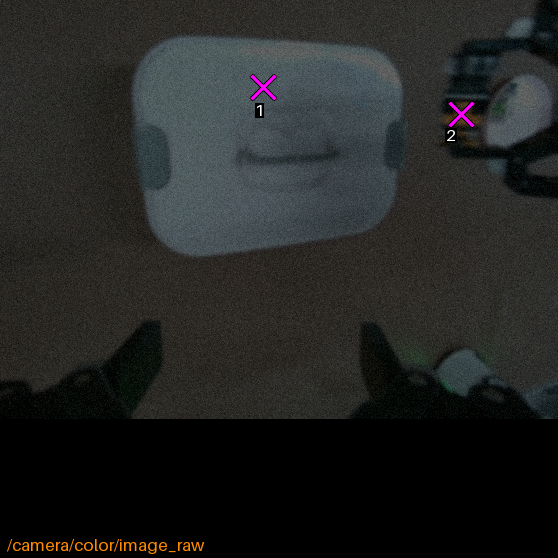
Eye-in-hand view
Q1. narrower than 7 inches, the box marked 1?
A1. nope

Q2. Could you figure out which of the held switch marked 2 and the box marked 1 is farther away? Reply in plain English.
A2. the box

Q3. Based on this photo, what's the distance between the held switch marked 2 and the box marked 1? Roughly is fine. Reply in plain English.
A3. About 8 inches, straight-line.

